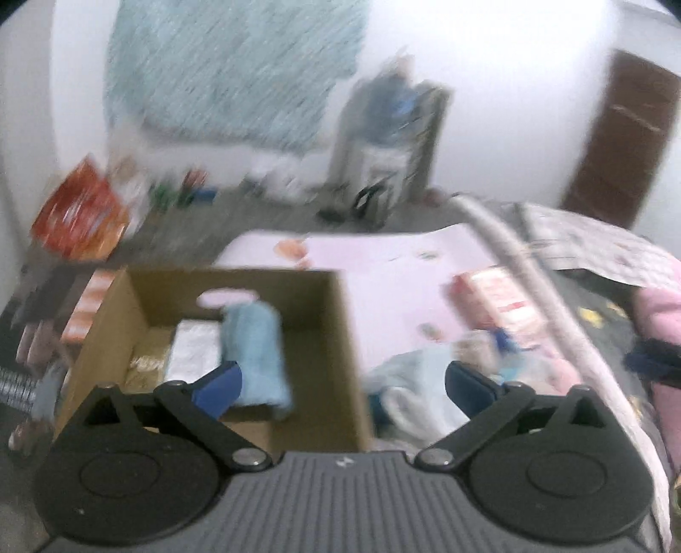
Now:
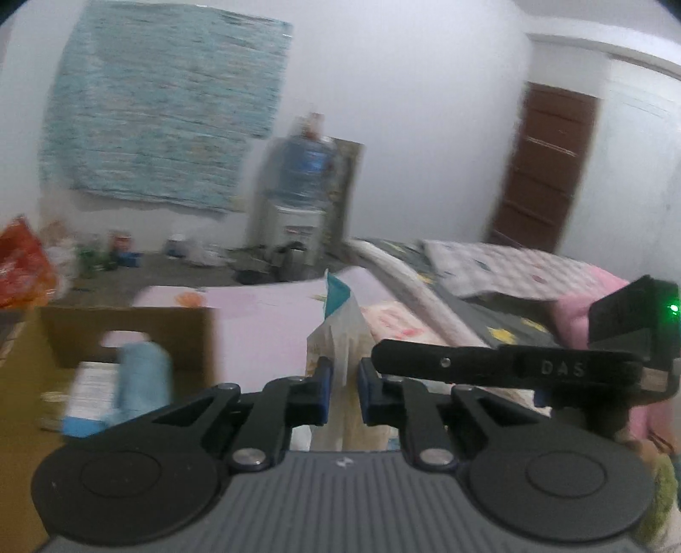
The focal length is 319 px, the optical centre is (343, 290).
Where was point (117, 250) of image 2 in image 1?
[191, 186]
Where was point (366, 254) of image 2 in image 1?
[466, 212]
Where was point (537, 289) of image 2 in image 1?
[622, 271]
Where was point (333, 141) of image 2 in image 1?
[422, 82]
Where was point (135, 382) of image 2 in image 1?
[247, 349]
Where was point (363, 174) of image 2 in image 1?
[450, 121]
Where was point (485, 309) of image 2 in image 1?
[576, 285]
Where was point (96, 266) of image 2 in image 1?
[169, 202]
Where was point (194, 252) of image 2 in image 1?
[274, 190]
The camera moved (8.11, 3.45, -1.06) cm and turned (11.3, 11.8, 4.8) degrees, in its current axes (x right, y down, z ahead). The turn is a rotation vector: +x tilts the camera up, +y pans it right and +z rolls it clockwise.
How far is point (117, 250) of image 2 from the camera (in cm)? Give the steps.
Same point in image 1: (191, 186)
Lens distortion: too large to triangulate
Estimated depth ≈ 149.4 cm
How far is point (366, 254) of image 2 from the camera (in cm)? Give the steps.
Same point in image 1: (466, 212)
Lens distortion: too large to triangulate
Estimated depth ≈ 85.6 cm
